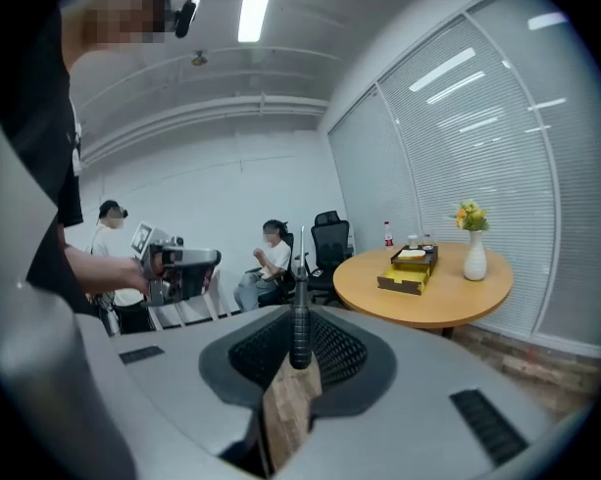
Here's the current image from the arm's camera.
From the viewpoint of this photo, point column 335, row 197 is 2.17 m away.
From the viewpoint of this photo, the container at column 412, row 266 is 0.63 m away.
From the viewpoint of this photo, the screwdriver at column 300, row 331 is 0.10 m away.
